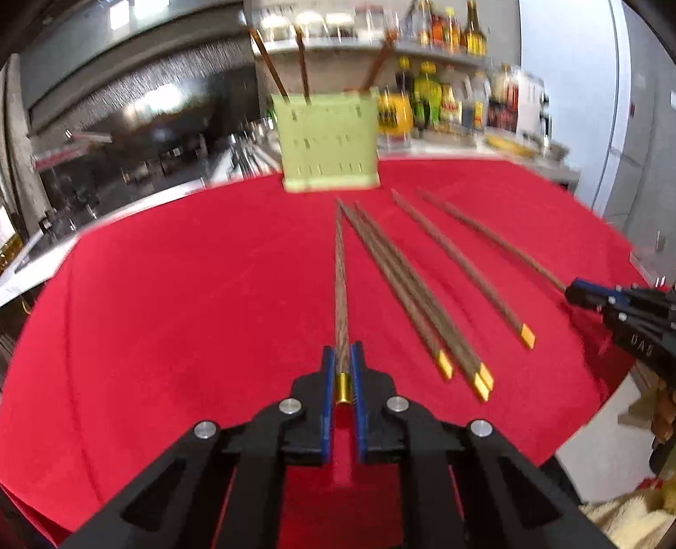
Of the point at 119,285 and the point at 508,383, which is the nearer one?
the point at 508,383

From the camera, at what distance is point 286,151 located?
341 millimetres

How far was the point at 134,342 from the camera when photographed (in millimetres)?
176

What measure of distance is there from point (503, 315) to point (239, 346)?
20.0 cm

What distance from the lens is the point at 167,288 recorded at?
22.4 centimetres

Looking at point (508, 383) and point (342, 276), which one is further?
point (342, 276)

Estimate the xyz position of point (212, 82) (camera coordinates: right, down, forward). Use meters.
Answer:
(-0.381, -0.595, 0.604)

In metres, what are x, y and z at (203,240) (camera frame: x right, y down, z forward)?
(-0.155, -0.041, 0.285)

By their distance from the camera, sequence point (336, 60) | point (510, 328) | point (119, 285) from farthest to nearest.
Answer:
point (336, 60)
point (119, 285)
point (510, 328)

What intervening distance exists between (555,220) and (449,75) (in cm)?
74.1

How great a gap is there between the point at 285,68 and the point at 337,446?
916 mm

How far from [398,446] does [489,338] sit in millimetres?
139

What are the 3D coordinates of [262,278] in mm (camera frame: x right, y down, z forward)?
(-66, 3, 228)

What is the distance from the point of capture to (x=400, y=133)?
0.49 m

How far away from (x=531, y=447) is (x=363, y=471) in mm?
103

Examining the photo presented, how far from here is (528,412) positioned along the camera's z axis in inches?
4.79

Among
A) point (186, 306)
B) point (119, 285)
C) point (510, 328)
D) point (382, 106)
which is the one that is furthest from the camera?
point (382, 106)

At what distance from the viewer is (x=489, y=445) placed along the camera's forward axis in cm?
5.5

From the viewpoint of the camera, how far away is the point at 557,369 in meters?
0.14

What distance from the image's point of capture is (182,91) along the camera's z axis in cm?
58.7

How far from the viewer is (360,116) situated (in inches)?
12.17

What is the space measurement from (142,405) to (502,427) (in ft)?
0.77

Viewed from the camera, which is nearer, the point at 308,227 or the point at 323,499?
the point at 323,499
